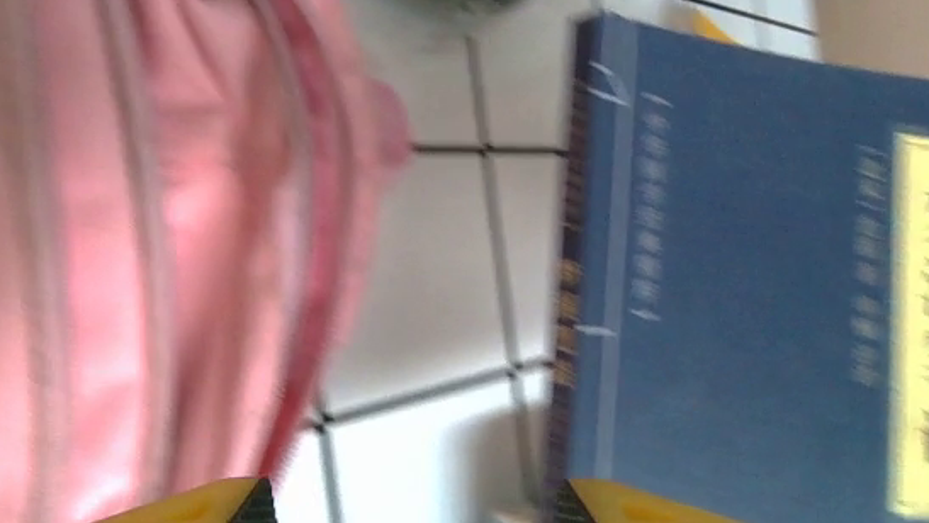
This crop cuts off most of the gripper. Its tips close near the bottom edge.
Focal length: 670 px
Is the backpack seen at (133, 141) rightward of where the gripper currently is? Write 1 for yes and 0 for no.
0

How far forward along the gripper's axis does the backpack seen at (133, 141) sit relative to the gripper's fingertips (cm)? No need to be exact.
8 cm.

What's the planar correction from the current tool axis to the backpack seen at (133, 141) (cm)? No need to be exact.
6 cm left, then 3 cm up.

